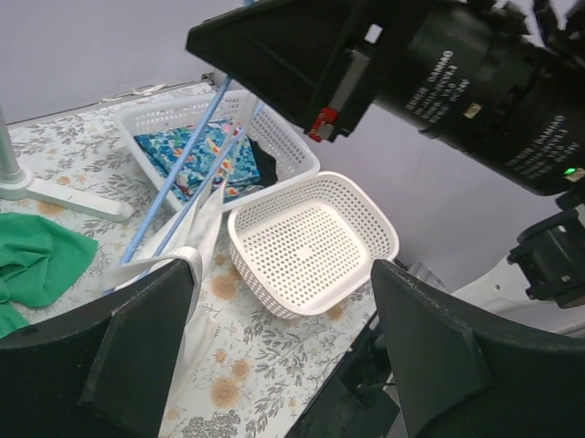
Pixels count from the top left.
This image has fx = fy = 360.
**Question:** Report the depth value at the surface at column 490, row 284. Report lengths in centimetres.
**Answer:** about 46 centimetres

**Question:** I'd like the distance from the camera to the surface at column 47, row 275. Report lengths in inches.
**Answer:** about 20 inches

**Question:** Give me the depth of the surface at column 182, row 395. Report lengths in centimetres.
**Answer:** about 51 centimetres

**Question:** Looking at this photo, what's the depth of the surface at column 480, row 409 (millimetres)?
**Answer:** about 67 millimetres

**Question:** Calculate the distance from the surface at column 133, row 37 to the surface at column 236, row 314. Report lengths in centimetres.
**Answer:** about 60 centimetres

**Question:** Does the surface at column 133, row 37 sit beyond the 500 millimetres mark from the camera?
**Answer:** yes

